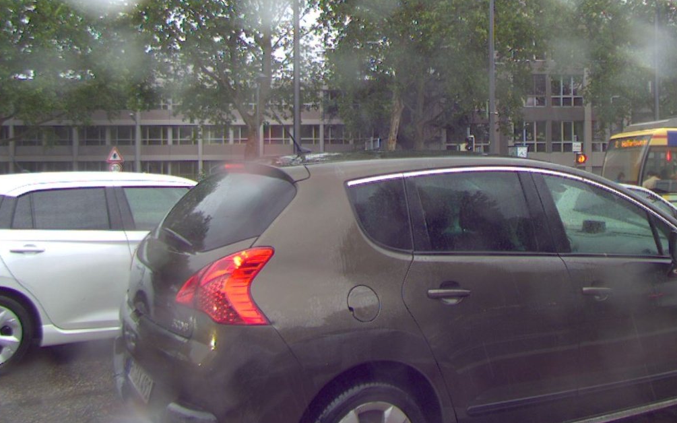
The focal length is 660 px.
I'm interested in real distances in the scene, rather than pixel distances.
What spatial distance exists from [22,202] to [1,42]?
45079mm

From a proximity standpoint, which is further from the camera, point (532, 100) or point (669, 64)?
point (532, 100)

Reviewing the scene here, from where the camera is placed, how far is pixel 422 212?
2.96 metres

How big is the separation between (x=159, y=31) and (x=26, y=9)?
19.4 metres

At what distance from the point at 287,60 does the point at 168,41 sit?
670 cm

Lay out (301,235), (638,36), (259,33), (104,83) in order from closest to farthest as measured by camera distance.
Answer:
(301,235)
(259,33)
(638,36)
(104,83)

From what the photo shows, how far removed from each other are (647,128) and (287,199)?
17511 mm

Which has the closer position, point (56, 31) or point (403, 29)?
point (403, 29)

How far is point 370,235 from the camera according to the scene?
292 cm

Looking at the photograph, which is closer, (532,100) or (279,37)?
(279,37)

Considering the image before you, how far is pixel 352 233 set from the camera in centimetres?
284

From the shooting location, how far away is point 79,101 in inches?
2030

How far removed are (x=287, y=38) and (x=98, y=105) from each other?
27.3 metres

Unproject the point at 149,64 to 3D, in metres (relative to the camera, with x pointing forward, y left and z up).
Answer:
(38.93, 11.00, 8.26)

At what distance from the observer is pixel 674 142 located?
707 inches

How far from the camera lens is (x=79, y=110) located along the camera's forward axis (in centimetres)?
5172

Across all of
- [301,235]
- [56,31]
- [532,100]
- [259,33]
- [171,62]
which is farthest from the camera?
[532,100]

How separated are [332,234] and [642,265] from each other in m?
1.88

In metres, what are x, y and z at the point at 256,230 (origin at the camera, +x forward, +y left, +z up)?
(2.66, 0.32, -0.07)

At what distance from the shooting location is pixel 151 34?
110ft

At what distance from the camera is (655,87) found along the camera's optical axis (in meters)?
44.5

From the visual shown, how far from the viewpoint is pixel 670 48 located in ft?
142

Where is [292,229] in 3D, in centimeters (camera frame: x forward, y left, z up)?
(276, 19, -7)
